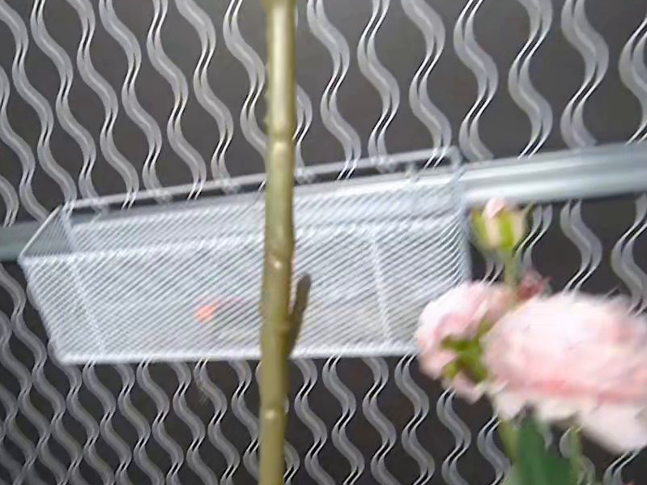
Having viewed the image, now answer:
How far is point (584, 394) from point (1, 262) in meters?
0.67

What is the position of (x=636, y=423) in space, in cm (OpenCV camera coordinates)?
(12.6, 6.9, 23.4)

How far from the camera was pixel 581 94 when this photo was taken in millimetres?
480

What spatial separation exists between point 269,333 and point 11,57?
608mm

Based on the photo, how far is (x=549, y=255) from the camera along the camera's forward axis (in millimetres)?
534

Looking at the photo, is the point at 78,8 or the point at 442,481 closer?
the point at 78,8

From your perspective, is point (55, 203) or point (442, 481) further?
point (442, 481)

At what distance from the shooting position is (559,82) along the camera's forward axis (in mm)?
480

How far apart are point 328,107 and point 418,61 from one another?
88 millimetres

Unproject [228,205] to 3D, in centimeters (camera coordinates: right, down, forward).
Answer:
(-9.7, -3.4, 53.1)

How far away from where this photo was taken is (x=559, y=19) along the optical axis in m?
0.46

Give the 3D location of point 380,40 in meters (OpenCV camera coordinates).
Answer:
(0.047, -0.167, 0.493)

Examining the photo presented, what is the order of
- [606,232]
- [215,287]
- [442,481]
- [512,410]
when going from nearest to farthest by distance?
[512,410]
[215,287]
[606,232]
[442,481]

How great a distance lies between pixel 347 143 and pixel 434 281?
0.582ft

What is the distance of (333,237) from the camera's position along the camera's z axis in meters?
0.41

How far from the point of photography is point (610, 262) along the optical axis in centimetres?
52.6

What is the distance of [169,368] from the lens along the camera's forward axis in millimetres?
671

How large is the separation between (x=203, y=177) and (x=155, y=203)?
0.07 metres

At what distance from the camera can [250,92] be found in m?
0.53

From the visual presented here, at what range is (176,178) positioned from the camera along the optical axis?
573 mm

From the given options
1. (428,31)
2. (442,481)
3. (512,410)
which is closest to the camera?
(512,410)

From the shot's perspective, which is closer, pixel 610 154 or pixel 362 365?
pixel 610 154

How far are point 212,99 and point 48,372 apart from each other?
434mm
